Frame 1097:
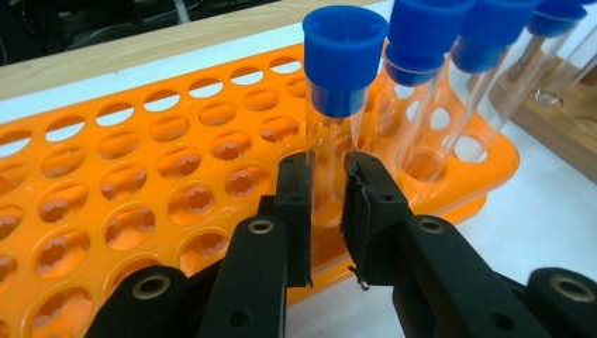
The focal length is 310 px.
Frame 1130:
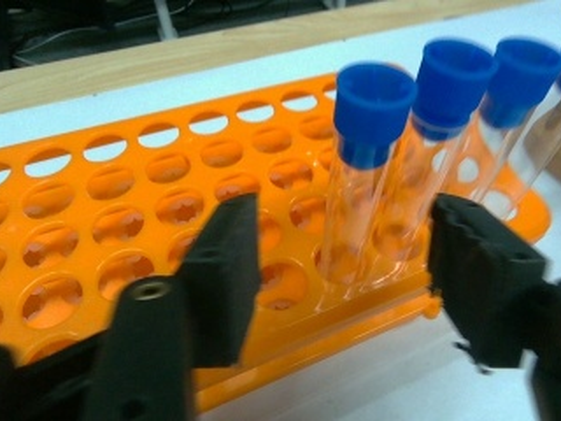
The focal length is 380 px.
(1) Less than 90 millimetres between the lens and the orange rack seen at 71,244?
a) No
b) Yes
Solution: a) No
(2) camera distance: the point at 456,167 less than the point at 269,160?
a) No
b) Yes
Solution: b) Yes
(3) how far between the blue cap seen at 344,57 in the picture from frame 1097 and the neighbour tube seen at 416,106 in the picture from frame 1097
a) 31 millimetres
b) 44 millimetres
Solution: a) 31 millimetres
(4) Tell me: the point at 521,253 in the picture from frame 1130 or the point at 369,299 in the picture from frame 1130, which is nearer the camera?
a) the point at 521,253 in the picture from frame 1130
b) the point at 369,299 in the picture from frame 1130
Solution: a) the point at 521,253 in the picture from frame 1130
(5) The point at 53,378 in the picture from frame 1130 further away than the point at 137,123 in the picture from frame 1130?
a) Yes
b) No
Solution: b) No
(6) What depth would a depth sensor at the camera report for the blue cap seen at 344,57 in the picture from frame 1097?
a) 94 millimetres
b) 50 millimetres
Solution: b) 50 millimetres
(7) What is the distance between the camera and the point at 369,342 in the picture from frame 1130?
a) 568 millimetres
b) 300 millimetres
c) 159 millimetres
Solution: c) 159 millimetres
